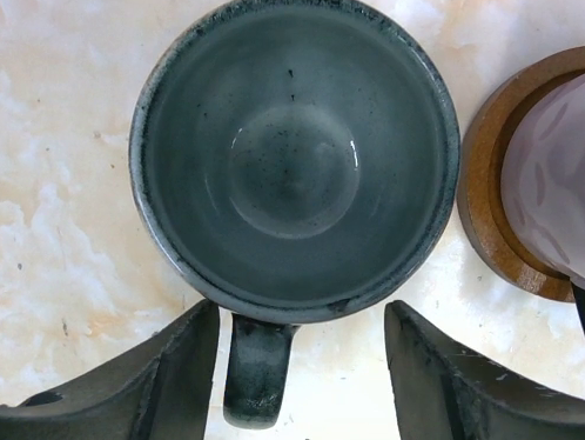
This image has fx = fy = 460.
- Check whether the camera can see a dark wooden coaster. True or false?
- True.
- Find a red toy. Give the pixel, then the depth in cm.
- This image doesn't seem to have a red toy in it.
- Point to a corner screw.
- I can't find the corner screw in this picture.
- Give a pixel on the grey-green cup, and its distance along the optical axis in cm.
- (294, 147), 15cm
